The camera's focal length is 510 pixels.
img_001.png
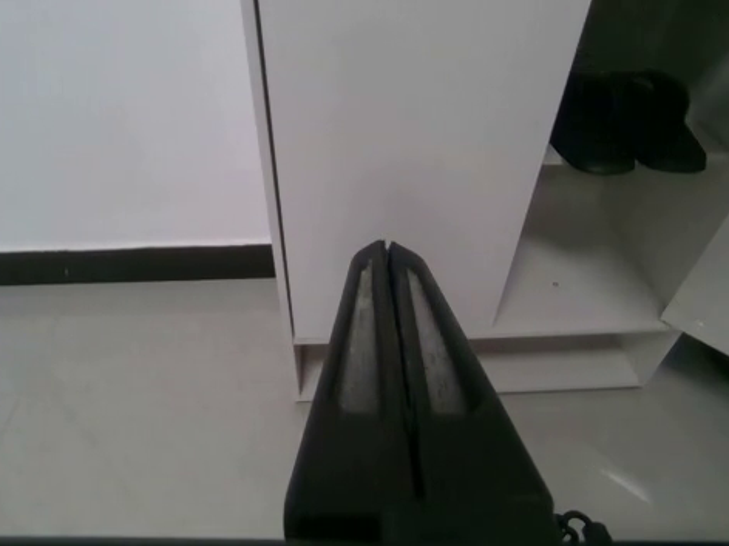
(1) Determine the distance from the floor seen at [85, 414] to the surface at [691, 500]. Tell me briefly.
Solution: approx 80.9 centimetres
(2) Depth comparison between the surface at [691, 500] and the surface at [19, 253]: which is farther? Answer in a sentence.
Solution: My answer is the surface at [19, 253].
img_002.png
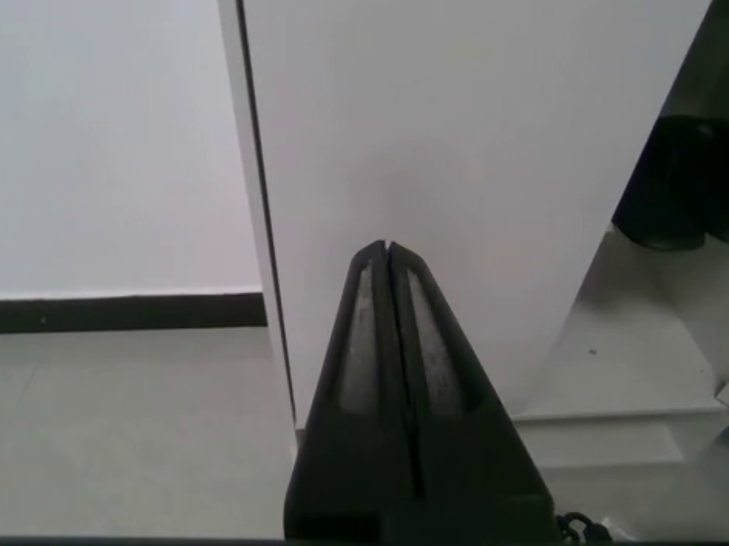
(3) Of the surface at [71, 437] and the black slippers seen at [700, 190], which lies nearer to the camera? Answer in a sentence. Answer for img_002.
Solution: The black slippers seen at [700, 190] are in front.
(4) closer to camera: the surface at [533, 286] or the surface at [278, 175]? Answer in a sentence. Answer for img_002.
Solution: The surface at [278, 175] is in front.
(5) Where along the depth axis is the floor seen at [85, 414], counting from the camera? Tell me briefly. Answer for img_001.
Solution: Roughly 69.1 centimetres.
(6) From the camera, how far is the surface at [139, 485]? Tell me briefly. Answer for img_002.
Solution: Maybe 61.8 centimetres.
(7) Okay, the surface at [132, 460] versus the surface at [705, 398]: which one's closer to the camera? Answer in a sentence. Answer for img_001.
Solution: It looks like the surface at [132, 460] is nearer.
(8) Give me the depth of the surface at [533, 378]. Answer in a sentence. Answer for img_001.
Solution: It's roughly 74.2 centimetres from the lens.
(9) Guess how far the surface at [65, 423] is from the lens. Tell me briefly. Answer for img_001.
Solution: 67.9 centimetres or so.
